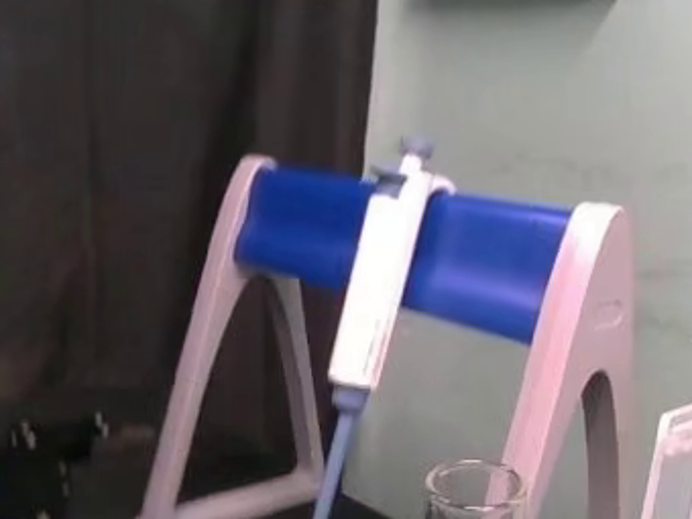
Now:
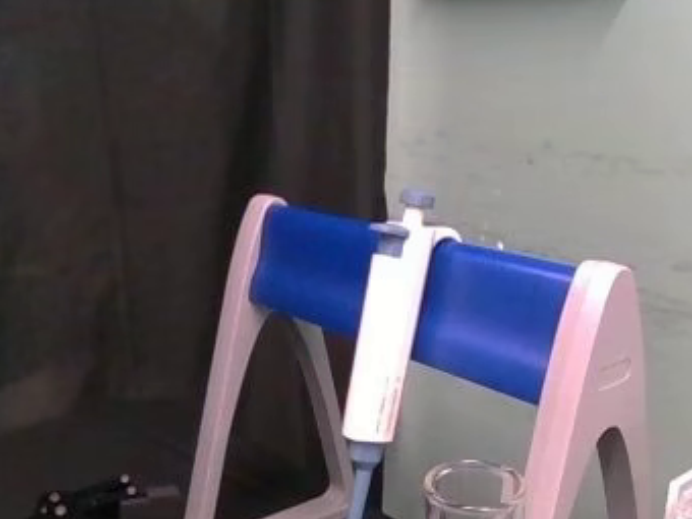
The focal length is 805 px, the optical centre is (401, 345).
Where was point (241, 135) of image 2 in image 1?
[222, 126]
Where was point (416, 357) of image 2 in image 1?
[406, 302]
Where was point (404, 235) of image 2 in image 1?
[402, 178]
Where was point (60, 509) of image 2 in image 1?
[30, 439]
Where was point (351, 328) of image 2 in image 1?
[340, 276]
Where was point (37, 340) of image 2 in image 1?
out of view
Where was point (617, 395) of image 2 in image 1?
[608, 339]
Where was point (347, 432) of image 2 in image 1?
[332, 377]
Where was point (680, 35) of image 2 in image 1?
[658, 50]
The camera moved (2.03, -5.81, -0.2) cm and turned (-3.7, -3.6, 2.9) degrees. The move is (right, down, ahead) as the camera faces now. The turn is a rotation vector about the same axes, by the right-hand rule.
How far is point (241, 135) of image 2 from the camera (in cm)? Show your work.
Same point in image 1: (222, 126)
Lens distortion: small
Without the rotation = (222, 126) rotated by (3.7, 3.6, -2.9) degrees = (259, 80)
Disparity in y = 80 - 135 = -55 px
Pixels from centre = 80 - 345 = -265 px
Depth = (focal length * move down - pixels from centre * move ahead) / disparity = (805 * (-5.81) - (-265) * (-0.2)) / (-55) = (-4677.05 - 53) / (-55) = -4730.05 / (-55) = 86.0 cm
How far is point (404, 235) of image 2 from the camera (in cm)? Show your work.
Same point in image 1: (402, 178)
Lens distortion: small
Without the rotation = (402, 178) rotated by (3.7, 3.6, -2.9) degrees = (443, 122)
Disparity in y = 122 - 235 = -113 px
Pixels from centre = 122 - 345 = -223 px
Depth = (focal length * move down - pixels from centre * move ahead) / disparity = (805 * (-5.81) - (-223) * (-0.2)) / (-113) = (-4677.05 - 44.6) / (-113) = -4721.65 / (-113) = 41.8 cm
